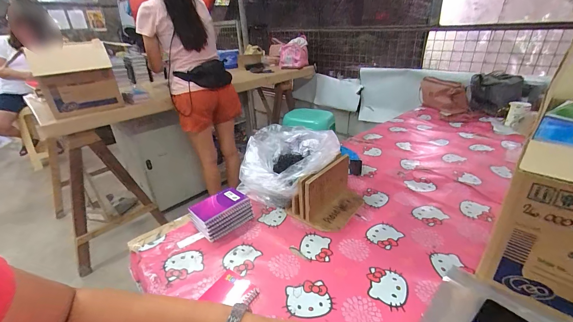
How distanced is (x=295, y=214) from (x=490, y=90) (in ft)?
3.709

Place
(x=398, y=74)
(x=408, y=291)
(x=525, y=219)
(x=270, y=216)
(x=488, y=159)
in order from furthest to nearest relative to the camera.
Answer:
(x=398, y=74)
(x=488, y=159)
(x=270, y=216)
(x=408, y=291)
(x=525, y=219)

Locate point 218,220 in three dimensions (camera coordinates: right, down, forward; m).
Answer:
(-0.164, 0.144, 0.641)

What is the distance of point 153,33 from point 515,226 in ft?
5.117

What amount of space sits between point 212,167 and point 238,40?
5.244 feet

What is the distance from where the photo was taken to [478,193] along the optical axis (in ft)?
2.431

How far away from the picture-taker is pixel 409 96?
1658 millimetres

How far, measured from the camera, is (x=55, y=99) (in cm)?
113.9

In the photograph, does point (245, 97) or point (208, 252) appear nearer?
point (208, 252)

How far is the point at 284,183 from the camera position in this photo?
0.657 m

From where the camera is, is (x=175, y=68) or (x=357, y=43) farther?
(x=357, y=43)

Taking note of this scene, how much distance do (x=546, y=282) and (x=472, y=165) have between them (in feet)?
1.739

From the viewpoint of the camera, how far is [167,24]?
1240mm

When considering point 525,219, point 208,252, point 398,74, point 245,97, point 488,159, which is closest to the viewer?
point 525,219

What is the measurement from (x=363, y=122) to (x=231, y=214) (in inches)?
62.11

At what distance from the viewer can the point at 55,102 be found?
114.8 centimetres

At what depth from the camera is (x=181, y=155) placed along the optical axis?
1.698 m

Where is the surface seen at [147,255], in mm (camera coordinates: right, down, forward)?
(-315, 215, 605)

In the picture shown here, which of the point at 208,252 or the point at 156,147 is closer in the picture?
the point at 208,252

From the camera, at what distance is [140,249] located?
0.624m

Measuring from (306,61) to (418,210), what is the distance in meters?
1.869

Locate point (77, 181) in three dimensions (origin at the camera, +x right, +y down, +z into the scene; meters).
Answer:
(-1.012, 0.099, 1.288)

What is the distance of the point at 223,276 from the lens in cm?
54.1
